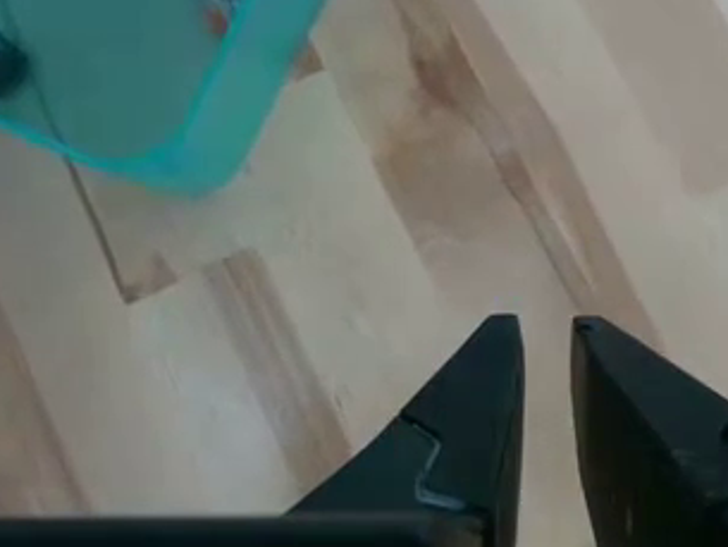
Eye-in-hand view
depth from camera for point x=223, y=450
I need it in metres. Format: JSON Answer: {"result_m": 0.245}
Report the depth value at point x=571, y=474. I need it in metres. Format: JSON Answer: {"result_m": 0.233}
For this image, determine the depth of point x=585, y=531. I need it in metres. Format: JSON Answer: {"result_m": 0.230}
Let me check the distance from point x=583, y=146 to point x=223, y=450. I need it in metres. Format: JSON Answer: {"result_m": 0.147}
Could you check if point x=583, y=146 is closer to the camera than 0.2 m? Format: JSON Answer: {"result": false}
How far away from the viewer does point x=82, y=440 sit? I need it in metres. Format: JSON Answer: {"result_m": 0.249}
